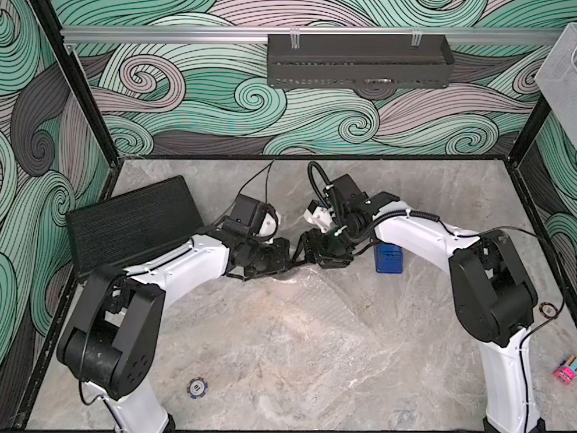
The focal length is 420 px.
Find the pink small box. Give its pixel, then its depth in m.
(566, 372), 0.821 m
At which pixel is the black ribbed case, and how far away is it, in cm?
(104, 236), 99.6 cm
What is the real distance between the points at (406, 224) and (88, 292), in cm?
44.9
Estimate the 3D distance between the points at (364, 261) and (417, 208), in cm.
22.1
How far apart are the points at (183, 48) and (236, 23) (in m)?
0.149
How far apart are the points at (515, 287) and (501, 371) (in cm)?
12.8
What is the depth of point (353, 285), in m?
0.977
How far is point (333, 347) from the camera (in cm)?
88.4
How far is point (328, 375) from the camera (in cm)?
84.5
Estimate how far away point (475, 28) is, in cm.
97.2
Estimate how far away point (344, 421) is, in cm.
79.3
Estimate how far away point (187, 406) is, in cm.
80.8
